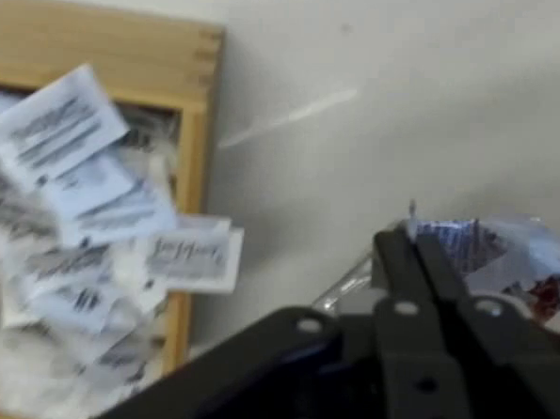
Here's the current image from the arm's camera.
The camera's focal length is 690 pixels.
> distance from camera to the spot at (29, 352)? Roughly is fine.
11 in
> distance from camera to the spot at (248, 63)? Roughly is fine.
11 in
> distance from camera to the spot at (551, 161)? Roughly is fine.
12 in
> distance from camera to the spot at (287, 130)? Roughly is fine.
12 in
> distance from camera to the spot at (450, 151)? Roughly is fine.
12 in
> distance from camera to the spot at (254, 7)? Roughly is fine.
10 in
